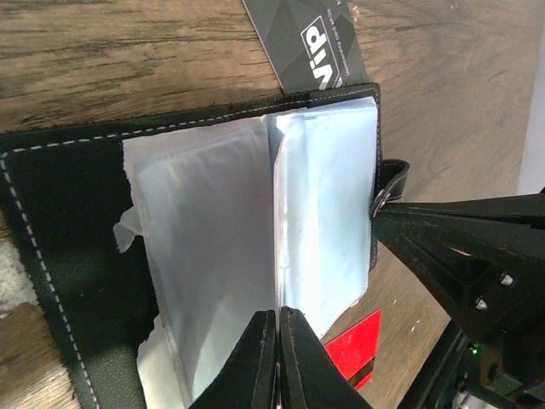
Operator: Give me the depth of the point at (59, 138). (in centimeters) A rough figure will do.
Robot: 8 cm, roughly.
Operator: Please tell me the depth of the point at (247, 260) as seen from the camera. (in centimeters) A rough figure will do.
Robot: 12 cm or so.
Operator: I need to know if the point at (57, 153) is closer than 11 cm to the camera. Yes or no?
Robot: yes
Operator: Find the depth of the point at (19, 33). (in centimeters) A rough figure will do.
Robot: Close to 7 cm.
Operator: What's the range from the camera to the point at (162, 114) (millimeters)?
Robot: Approximately 93 mm.
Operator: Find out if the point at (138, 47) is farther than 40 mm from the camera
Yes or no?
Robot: yes
